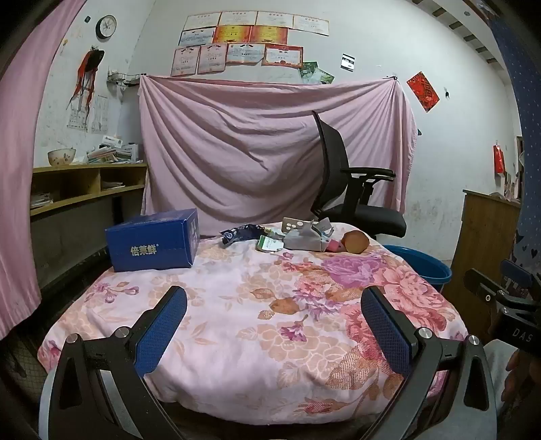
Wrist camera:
I'd like the distance from the camera to the grey crumpled carton near (303, 237). (in mm) -> Approximately 413mm
What's the straight distance from the floral-covered table near (237, 305) over to the spot at pixel (284, 51)? (in mm) -> Approximately 1573mm
Does the pink hanging sheet near (271, 142) lie farther from the camera than the floral-covered table near (237, 305)? -> Yes
Please give distance of the brown cylinder near (355, 241) from the blue printed box near (154, 245). (in mm) -> Approximately 372mm
Depth order question: does the dark blue wrapper near (240, 233) come after the blue printed box near (154, 245) going away from the camera? -> Yes
I'm wondering how far the pink hanging sheet near (271, 142) is from the grey crumpled carton near (303, 237). (in mm) -> Approximately 939mm
